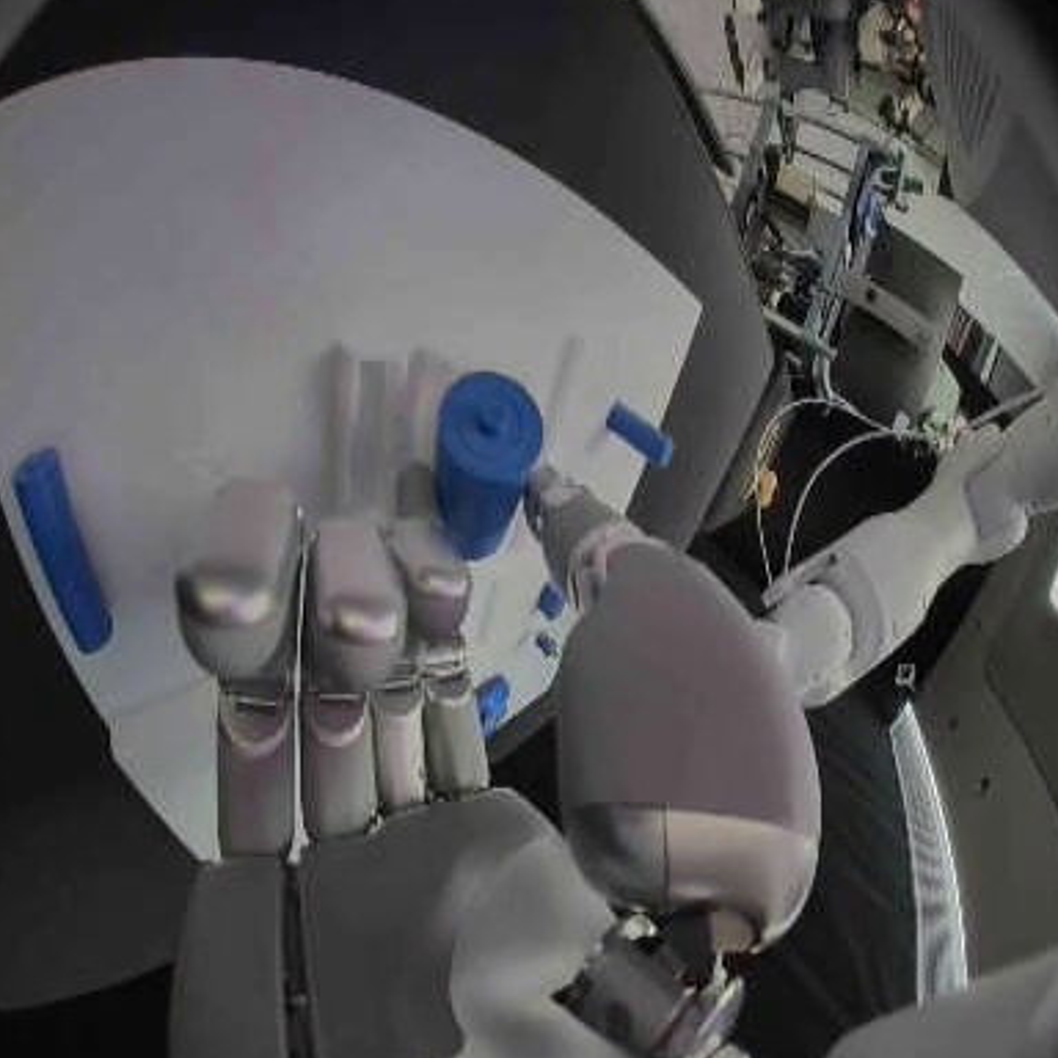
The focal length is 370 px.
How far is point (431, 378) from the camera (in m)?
0.133
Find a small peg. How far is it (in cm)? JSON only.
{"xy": [637, 431], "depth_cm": 20.1}
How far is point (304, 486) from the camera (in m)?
0.122
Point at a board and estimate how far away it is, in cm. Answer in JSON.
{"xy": [196, 254], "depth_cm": 6.4}
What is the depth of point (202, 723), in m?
0.137
